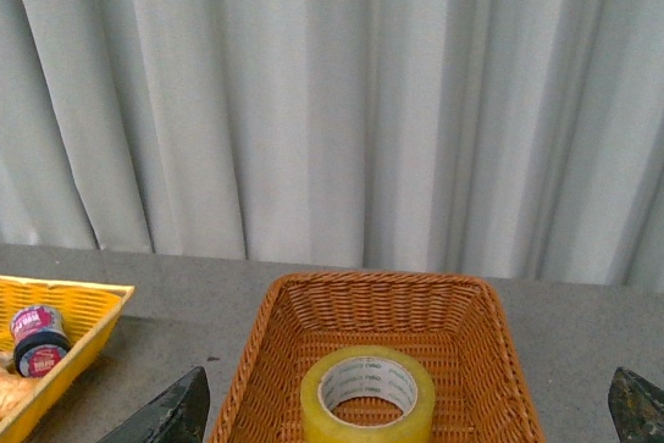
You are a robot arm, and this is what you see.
how much sideways and how much vertical for the gripper to target the tape at (368, 413)
Use inches. Count right and up as positive.
Answer: [0.0, -10.7]
